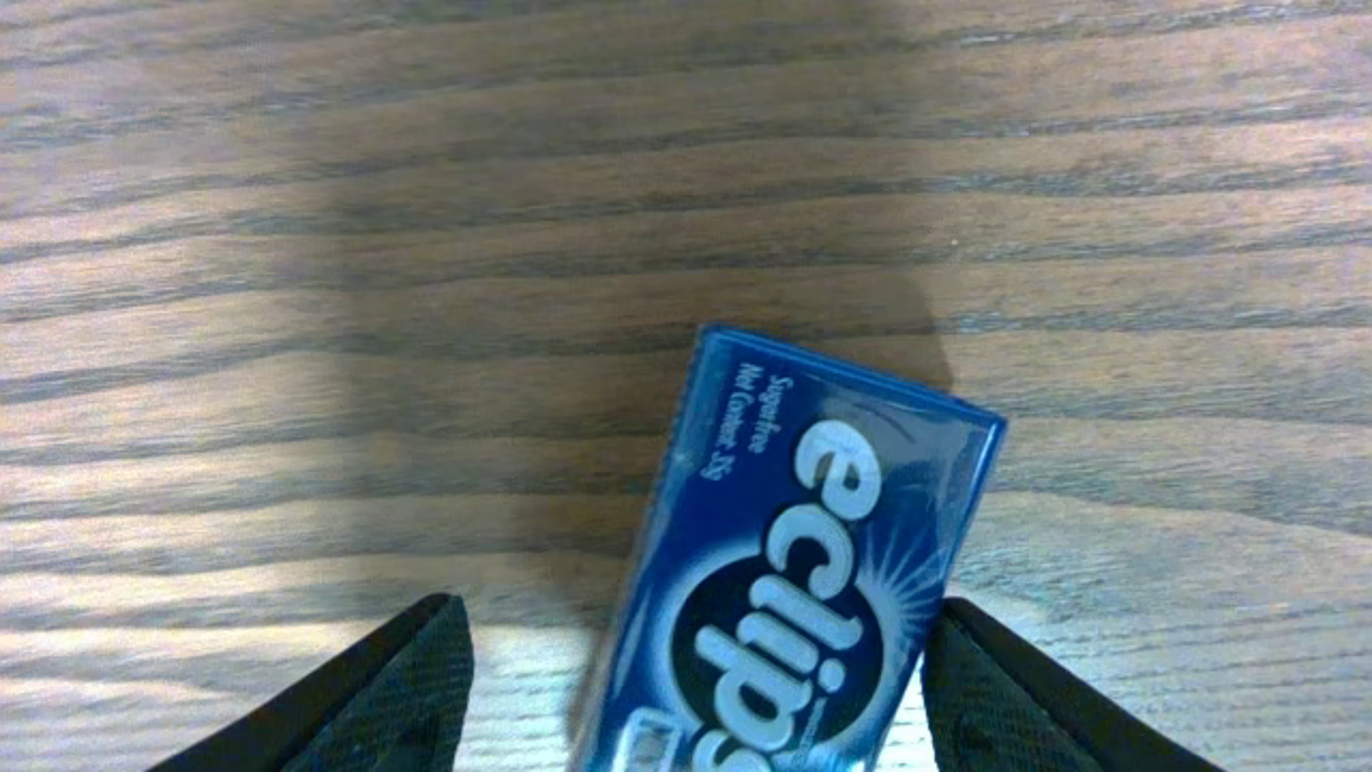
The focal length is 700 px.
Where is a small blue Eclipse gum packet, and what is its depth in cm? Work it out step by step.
Location: (826, 464)
Edges: (639, 544), (926, 632)
Size in the image = √((926 - 639)² + (632 - 544)²) = 300 px
Physical size ≈ 3.7 cm
Depth = focal length × physical size / size in the image = 700 × 3.7 / 300 = 8.6 cm
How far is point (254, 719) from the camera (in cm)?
6.1
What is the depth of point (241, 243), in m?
0.104
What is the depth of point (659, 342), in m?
0.103
